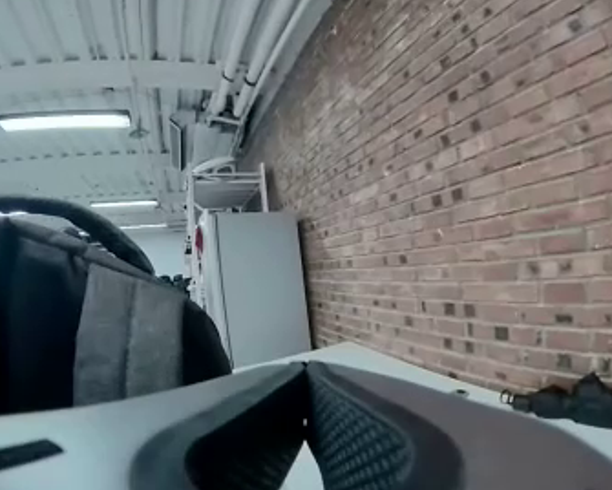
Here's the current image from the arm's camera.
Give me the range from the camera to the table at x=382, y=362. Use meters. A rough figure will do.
1.05 m.
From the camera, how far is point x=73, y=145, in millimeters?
2854 mm.
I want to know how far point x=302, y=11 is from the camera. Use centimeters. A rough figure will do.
118 cm.
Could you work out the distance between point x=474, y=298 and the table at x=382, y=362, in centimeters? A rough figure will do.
48 cm.
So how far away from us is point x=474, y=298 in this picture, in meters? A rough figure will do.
0.74 m.
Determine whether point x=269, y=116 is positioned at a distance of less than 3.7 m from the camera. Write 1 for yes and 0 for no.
1
